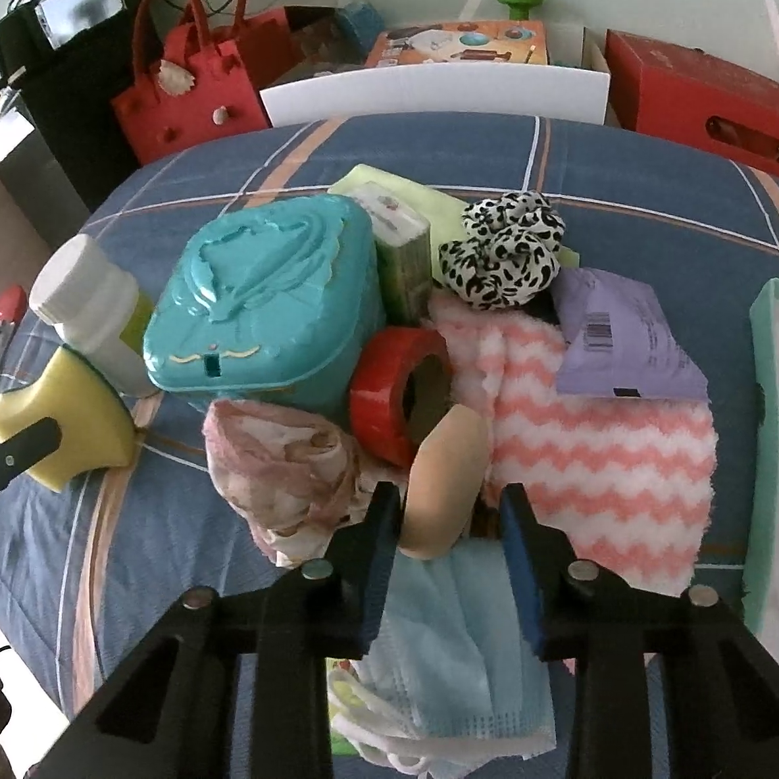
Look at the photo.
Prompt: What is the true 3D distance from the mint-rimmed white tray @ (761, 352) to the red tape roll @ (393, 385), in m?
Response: About 0.180 m, straight-line.

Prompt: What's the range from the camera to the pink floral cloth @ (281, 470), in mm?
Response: About 110 mm from the camera.

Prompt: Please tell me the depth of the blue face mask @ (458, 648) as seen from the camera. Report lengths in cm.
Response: It's roughly 10.8 cm from the lens.

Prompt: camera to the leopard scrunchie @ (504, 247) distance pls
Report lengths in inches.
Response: The leopard scrunchie @ (504, 247) sits about 6.6 in away.

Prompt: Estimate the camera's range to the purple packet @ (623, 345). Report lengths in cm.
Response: About 13.3 cm from the camera.

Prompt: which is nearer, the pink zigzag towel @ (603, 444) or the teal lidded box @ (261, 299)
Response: The teal lidded box is nearer.

